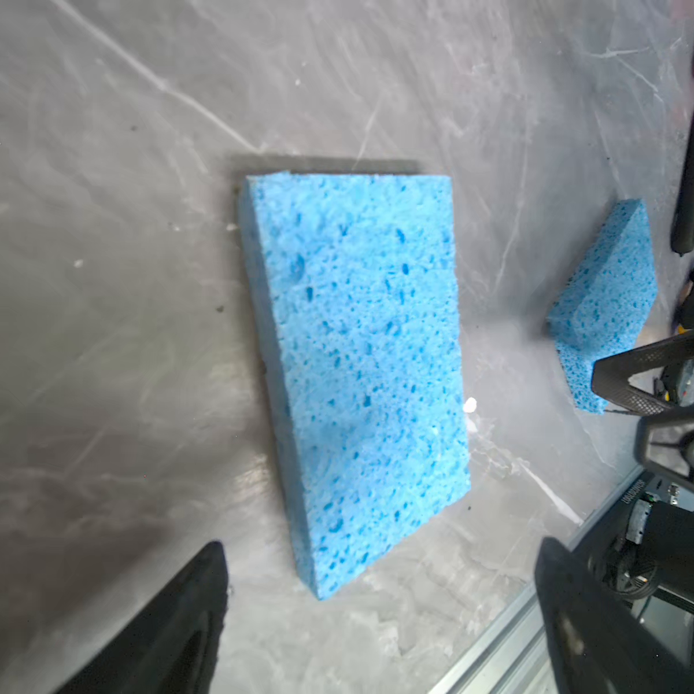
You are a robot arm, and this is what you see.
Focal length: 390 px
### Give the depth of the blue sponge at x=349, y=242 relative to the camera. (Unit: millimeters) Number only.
118

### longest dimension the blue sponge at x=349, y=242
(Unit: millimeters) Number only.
120

